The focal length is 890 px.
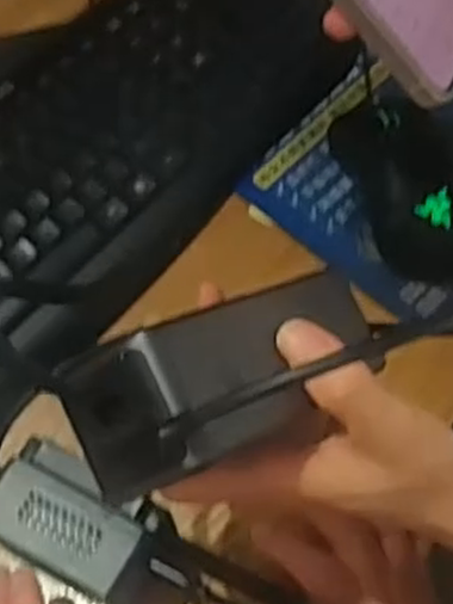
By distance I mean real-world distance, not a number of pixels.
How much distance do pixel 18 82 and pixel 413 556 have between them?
0.366 metres

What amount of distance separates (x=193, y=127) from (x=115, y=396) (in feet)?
0.976

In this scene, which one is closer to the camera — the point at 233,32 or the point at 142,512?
the point at 142,512

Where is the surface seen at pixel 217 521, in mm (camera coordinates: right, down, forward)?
(-5, 114, 469)

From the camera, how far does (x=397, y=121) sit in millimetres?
528

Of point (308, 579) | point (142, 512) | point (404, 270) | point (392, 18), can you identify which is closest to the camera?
point (392, 18)

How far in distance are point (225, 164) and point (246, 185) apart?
1.8 centimetres

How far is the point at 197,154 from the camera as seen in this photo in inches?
21.65

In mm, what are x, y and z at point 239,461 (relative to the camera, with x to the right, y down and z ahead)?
(5, 61, 342)

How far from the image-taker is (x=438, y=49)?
37.4 cm

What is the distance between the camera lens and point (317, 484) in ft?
1.106

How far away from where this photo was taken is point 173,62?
0.566 m

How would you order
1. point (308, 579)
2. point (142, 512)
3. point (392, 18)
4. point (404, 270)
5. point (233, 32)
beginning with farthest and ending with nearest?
point (233, 32)
point (404, 270)
point (308, 579)
point (142, 512)
point (392, 18)

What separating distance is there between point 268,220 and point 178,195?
58 millimetres

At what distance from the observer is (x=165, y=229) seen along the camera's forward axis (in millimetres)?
534

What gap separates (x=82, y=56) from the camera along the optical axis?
1.851 feet

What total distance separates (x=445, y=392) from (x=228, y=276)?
142 millimetres

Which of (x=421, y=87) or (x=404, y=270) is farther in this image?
(x=404, y=270)

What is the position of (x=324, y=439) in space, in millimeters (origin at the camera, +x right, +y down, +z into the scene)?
(38, 53, 344)

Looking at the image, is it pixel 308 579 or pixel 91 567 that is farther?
pixel 308 579

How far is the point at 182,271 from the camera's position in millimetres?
531

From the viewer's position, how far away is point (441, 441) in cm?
34.4

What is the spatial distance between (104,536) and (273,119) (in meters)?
0.293
